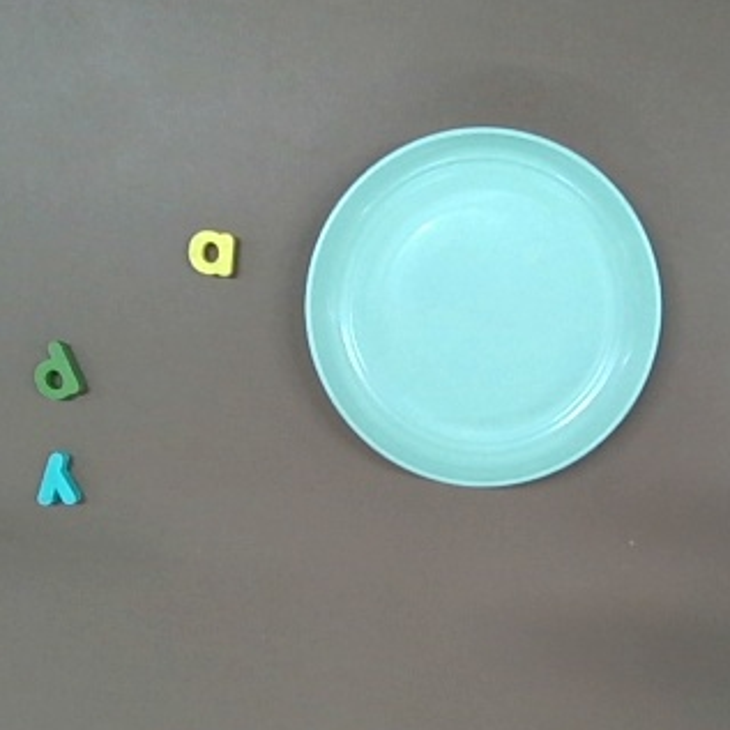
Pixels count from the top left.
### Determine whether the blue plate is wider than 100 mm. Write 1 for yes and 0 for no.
1

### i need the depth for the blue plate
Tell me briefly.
Close to 510 mm.

